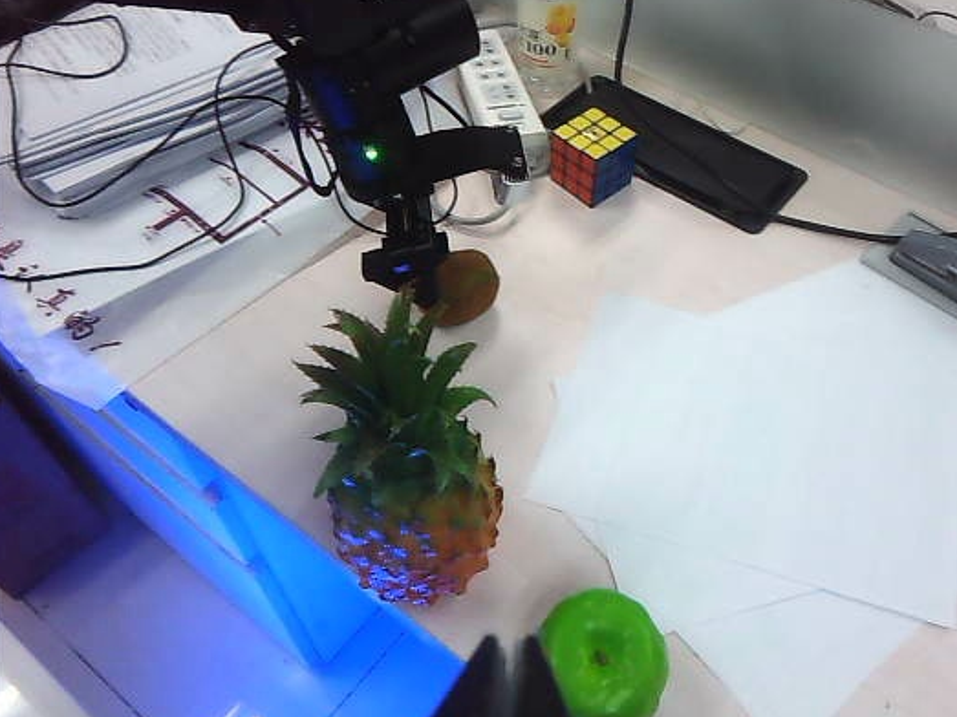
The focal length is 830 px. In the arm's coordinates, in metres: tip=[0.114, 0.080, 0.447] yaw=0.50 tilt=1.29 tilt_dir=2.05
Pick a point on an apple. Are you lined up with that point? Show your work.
Apple: pixel (602, 666)
Spot straight below the gripper: below the image
Gap right in the image ≈ 0.038 m
Gap up in the image ≈ 0.135 m
Image right, in the arm's axes = (cos(yaw), sin(yaw)) = (cos(0.50), sin(0.50)) = (0.878, 0.479)
Image up, in the arm's axes = (-sin(yaw), cos(yaw)) = (-0.479, 0.878)
Move = gap right * image right + gap up * image up = 0.038 * (0.878, 0.479) + 0.135 * (-0.479, 0.878) = (-0.031, 0.137) m
Goal = tip + move = (0.114, 0.080) + (-0.031, 0.137) = (0.083, 0.217) m
Distance to move = sqrt((-0.031)^2 + 0.137^2) = 0.140 m
Lined up (within 0.02 m)? 0.140 >= 0.02, so no
